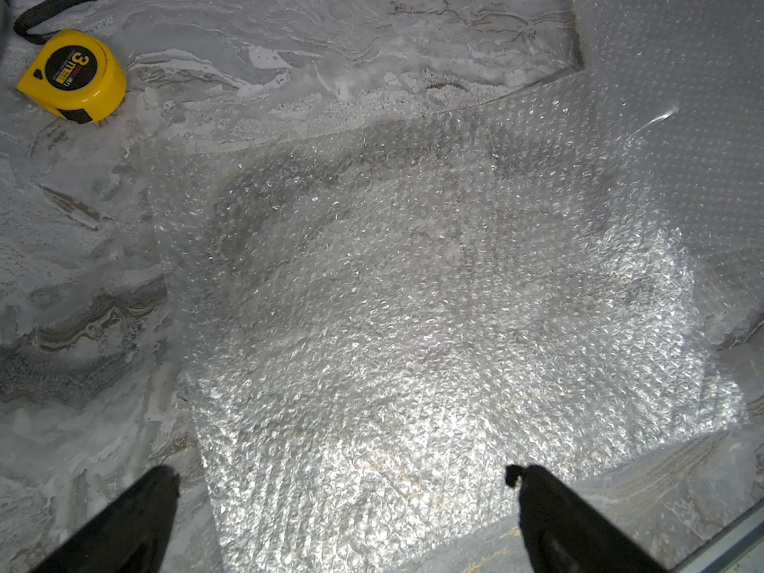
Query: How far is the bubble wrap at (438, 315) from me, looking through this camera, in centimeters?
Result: approximately 28.4 cm
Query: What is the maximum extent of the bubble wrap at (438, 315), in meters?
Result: approximately 0.435 m
